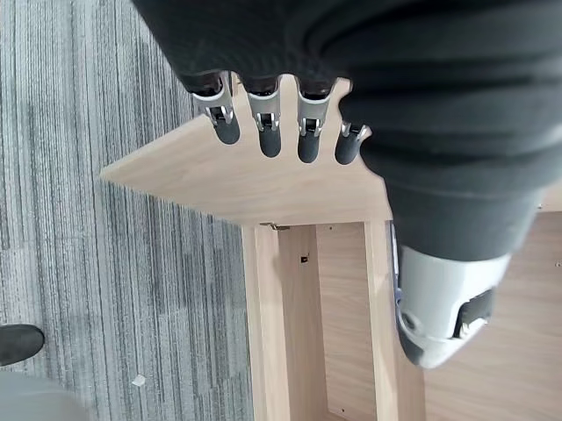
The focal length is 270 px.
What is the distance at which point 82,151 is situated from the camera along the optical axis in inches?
22.78

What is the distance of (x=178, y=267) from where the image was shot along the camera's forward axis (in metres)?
0.721

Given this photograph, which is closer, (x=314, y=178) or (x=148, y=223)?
(x=314, y=178)

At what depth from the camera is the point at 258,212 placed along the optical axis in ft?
2.225

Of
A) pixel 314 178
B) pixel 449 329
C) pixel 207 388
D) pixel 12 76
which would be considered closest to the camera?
pixel 449 329

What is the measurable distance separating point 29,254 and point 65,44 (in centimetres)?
44.2

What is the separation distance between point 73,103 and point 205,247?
1.445 ft

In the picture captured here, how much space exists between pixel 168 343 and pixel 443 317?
30.03 inches

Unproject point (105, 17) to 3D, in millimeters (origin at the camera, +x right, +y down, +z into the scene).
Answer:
(-420, -485, 619)

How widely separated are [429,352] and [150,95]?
81.1cm

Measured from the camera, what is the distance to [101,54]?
61.1 centimetres

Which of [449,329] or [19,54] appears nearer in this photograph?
[449,329]

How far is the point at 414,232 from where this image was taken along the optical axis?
0.061 m

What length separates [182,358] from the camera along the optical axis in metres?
0.718

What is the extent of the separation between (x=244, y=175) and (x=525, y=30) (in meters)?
0.406

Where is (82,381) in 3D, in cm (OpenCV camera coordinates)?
(-42.5, 32.1, 55.7)

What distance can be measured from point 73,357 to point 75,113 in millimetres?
507

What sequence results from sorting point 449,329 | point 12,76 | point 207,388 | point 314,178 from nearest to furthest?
point 449,329, point 314,178, point 12,76, point 207,388

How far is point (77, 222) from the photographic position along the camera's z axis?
1.861 ft

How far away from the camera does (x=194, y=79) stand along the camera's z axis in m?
0.098

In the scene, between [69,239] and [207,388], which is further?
[207,388]

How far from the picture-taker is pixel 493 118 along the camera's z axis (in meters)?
0.043

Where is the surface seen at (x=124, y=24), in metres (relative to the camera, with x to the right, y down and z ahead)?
(-0.394, -0.487, 0.648)
